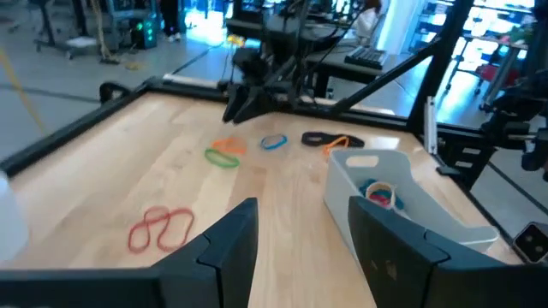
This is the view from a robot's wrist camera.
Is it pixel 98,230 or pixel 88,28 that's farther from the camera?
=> pixel 88,28
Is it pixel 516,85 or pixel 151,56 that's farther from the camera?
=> pixel 151,56
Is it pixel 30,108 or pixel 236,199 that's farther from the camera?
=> pixel 30,108
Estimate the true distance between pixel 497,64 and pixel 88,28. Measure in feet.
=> 18.4 feet
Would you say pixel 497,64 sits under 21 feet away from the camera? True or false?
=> true
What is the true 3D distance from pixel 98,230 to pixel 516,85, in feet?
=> 3.1 feet
